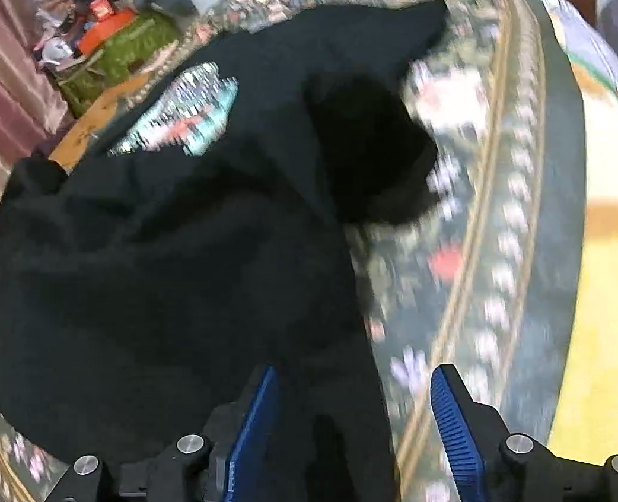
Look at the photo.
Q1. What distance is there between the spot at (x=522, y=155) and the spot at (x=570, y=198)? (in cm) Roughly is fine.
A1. 4 cm

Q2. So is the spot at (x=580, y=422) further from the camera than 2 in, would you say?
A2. Yes

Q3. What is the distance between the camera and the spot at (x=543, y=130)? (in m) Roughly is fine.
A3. 0.17 m

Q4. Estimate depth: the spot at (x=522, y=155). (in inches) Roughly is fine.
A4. 7 in

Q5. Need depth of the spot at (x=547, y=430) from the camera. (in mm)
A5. 110 mm

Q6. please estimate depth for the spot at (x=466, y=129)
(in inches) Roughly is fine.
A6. 8 in

